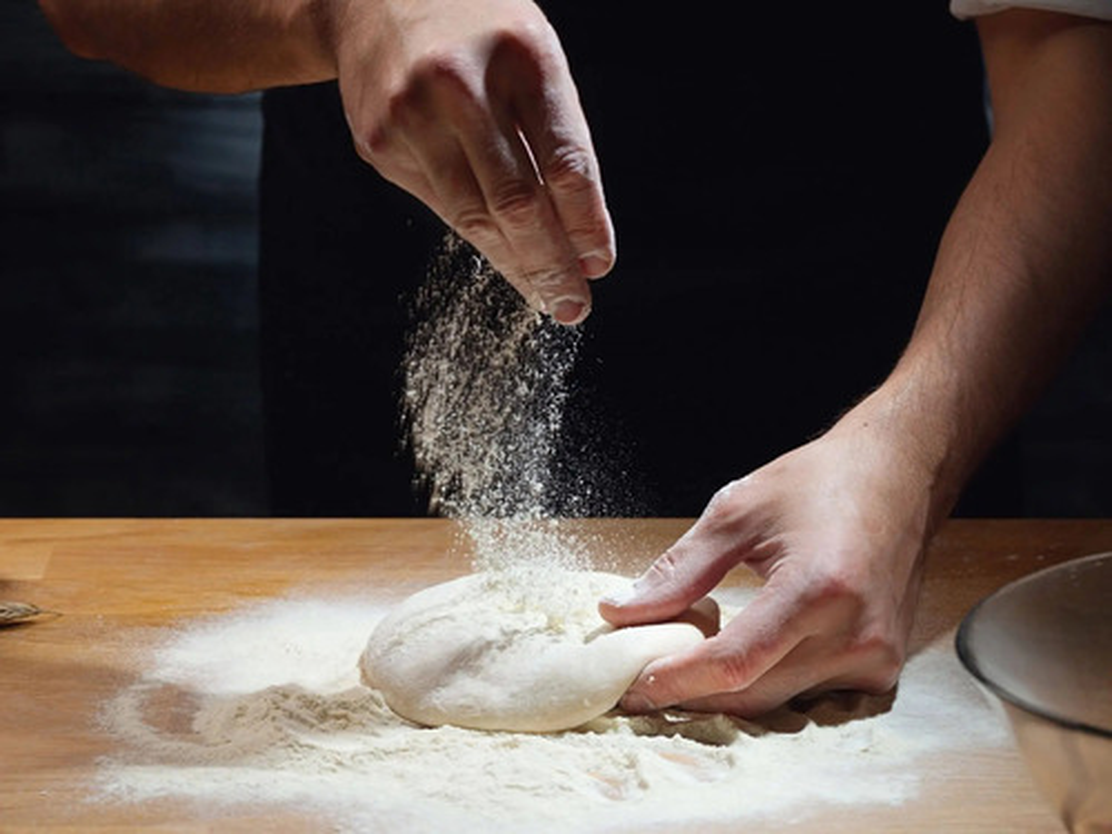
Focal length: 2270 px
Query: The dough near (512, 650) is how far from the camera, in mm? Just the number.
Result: 1167
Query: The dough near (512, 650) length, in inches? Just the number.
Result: 6.9
